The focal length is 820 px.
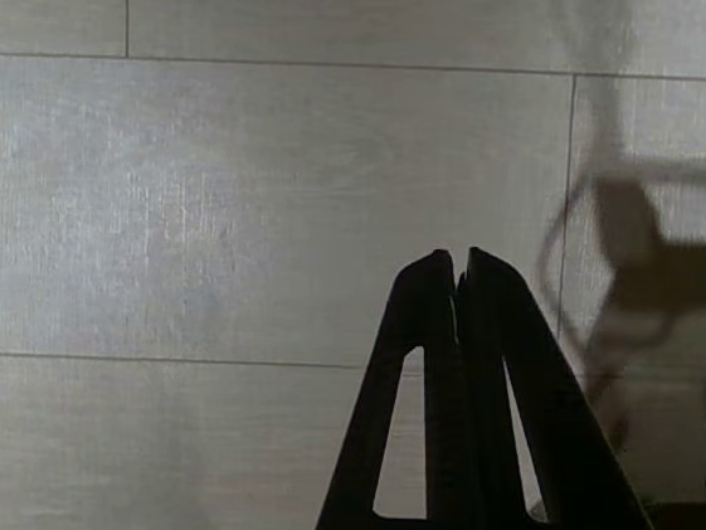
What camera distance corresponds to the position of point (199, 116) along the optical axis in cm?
54.4

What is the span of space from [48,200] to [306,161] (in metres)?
0.173

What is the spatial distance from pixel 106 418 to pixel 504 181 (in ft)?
1.020

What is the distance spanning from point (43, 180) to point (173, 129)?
93 millimetres

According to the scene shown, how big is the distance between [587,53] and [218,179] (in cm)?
25.2

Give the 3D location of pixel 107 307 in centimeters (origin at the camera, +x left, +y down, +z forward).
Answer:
(16.3, 2.9, 55.6)

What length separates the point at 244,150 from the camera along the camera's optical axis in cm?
54.4

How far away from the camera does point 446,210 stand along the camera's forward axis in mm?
540

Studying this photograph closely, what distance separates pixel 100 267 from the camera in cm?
55.4

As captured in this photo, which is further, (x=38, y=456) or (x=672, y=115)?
(x=38, y=456)

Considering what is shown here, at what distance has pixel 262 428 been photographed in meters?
0.555

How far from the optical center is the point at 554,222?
1.760 ft

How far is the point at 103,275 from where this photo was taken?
0.555 m

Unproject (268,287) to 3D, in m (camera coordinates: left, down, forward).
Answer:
(0.055, 0.015, 0.549)

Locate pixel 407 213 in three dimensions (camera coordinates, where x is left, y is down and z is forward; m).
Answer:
(-0.037, -0.034, 0.541)

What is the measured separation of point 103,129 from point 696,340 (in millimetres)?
416

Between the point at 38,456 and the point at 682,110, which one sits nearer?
the point at 682,110

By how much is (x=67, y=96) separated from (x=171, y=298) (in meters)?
0.148

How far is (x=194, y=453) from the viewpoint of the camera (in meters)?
0.559

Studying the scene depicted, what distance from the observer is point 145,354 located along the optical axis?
0.556m
